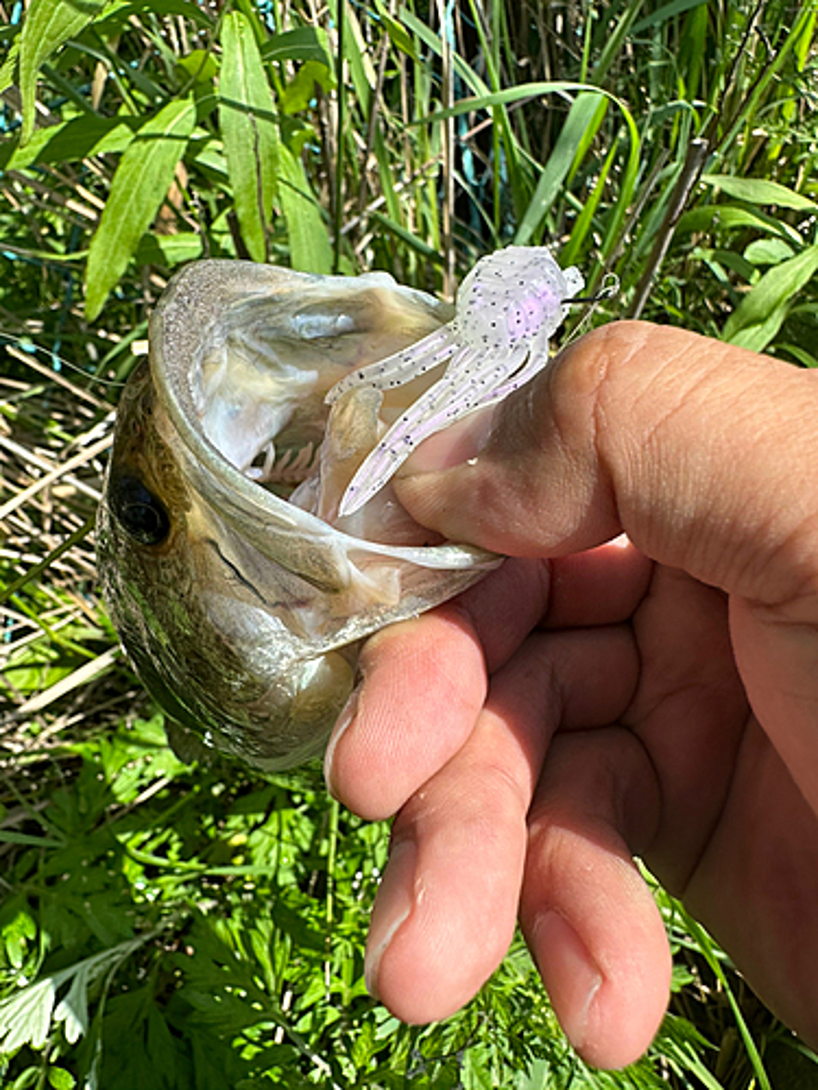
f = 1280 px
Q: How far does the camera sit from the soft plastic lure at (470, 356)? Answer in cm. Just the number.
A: 17.2
